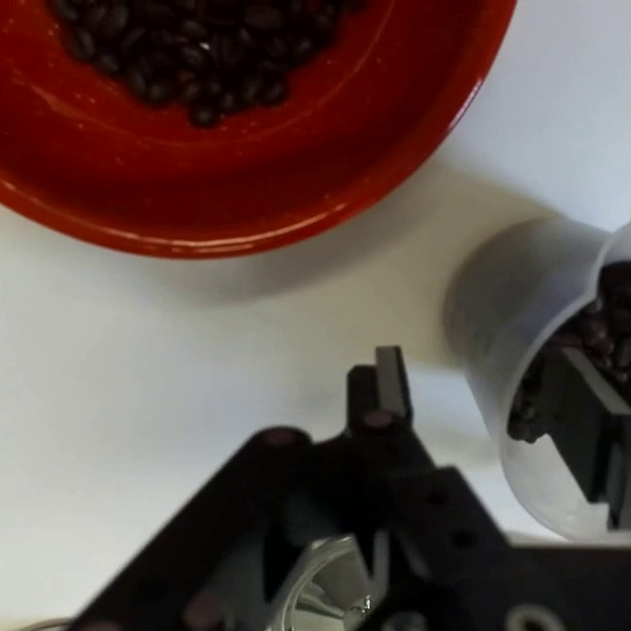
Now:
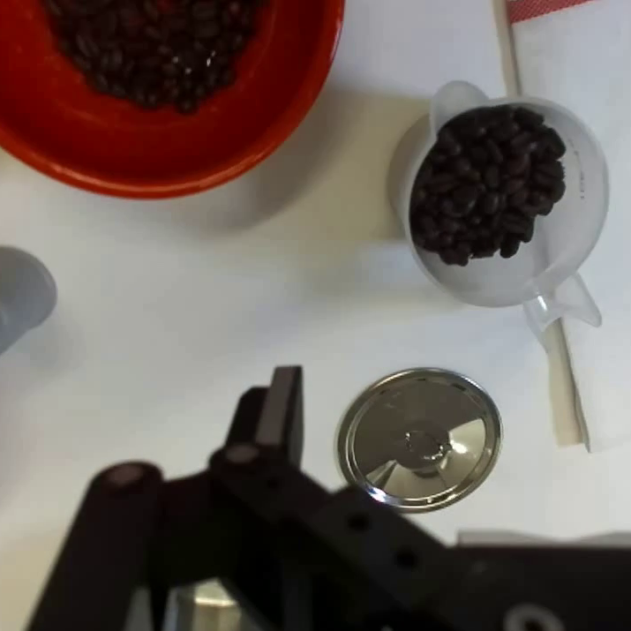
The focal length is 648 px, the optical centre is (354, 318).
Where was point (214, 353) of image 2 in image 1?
[143, 452]
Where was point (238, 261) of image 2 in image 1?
[214, 342]
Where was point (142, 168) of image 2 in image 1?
[112, 194]
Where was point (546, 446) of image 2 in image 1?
out of view
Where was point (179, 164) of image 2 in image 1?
[171, 203]
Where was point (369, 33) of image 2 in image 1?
[486, 90]
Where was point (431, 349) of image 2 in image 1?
hidden
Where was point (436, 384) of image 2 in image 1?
hidden
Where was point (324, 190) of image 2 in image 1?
[360, 279]
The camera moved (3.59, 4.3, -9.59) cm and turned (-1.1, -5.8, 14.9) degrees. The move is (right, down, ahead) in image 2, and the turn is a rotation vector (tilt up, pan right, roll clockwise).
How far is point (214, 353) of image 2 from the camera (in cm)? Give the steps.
In image 1: (143, 452)
Lens distortion: small
Without the rotation = (143, 452) rotated by (1.1, 5.8, -14.9) degrees = (252, 476)
Shift in y = 476 - 353 = 123 px
Pixels from centre = 476 - 318 = 158 px
Depth = (focal length * move down - pixels from centre * move ahead) / shift = (648 * 4.3 - 158 * (-9.59)) / 123 = (2786.4 - (-1515.22)) / 123 = 4301.62 / 123 = 35.0 cm
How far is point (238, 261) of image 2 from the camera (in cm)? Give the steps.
In image 1: (214, 342)
Lens distortion: small
Without the rotation = (214, 342) rotated by (1.1, 5.8, -14.9) degrees = (290, 356)
Shift in y = 356 - 261 = 95 px
Pixels from centre = 356 - 318 = 38 px
Depth = (focal length * move down - pixels from centre * move ahead) / shift = (648 * 4.3 - 38 * (-9.59)) / 95 = (2786.4 - (-364.42)) / 95 = 3150.82 / 95 = 33.2 cm
